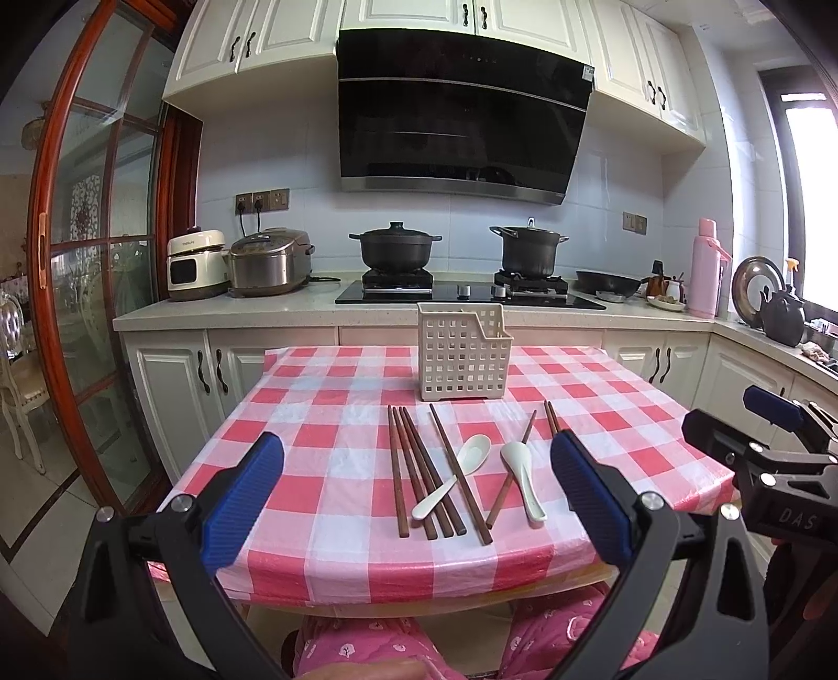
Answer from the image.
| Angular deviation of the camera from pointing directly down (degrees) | 73 deg |
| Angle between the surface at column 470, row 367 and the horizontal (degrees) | 89 deg |
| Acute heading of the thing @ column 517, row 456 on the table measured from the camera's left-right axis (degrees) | 86 deg |
